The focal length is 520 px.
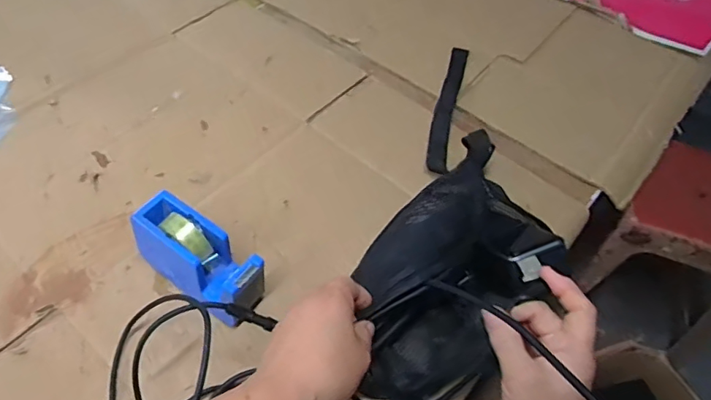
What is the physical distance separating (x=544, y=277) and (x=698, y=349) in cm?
116.7

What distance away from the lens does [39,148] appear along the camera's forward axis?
0.584 metres

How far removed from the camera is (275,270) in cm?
53.4

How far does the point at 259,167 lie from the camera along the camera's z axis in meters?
0.611

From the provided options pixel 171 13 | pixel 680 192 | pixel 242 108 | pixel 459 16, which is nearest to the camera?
pixel 242 108

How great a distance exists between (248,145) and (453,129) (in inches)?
10.64

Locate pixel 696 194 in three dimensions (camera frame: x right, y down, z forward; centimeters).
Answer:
(66.3, -0.9, 108.9)

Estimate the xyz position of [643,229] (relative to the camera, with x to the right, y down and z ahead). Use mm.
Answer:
(515, 55, 991)

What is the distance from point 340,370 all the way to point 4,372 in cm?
31.4

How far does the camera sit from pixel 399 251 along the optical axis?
0.480m

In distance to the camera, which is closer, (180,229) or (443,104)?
(180,229)

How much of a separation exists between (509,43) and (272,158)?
43.6 cm

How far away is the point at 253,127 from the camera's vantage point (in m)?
0.646

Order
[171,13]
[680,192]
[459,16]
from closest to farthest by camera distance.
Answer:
[171,13]
[459,16]
[680,192]

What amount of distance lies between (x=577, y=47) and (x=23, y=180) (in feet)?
2.682

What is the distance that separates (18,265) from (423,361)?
1.335 ft

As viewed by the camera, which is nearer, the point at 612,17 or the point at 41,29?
the point at 41,29

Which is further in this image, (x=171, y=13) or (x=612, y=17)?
(x=612, y=17)

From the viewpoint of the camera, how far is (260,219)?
573 mm

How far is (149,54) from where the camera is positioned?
2.314 ft

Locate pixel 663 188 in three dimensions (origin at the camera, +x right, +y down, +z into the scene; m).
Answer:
(0.618, -0.023, 1.121)

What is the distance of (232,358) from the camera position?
0.465 meters

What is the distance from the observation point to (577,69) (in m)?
0.844
